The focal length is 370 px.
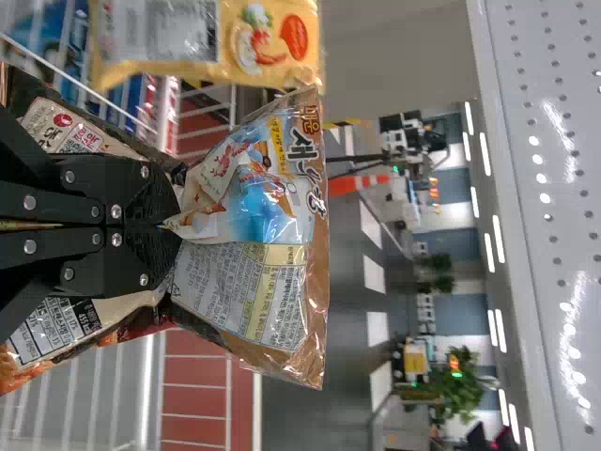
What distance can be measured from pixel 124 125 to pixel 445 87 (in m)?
2.018

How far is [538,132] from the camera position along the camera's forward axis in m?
0.292

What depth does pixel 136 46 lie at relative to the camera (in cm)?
34.7

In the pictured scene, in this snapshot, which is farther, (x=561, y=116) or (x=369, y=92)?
(x=369, y=92)

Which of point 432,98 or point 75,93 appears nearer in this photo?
point 75,93

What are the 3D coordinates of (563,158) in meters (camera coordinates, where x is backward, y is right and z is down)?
(-0.281, 0.199, -0.050)

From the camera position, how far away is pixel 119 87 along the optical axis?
1.313 feet

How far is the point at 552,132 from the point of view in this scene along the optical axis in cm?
28.8

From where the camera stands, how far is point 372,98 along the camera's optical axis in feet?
7.101

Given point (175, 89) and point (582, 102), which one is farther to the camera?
point (175, 89)

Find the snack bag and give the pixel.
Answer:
(249, 287)

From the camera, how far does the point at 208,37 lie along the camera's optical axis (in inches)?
14.01

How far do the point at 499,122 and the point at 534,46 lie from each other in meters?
0.074

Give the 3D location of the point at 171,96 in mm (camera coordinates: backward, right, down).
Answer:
(-457, -165, -158)

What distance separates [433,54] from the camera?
6.136ft

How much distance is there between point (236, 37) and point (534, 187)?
0.301 metres

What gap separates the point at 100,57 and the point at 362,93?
6.438ft

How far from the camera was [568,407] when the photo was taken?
247mm
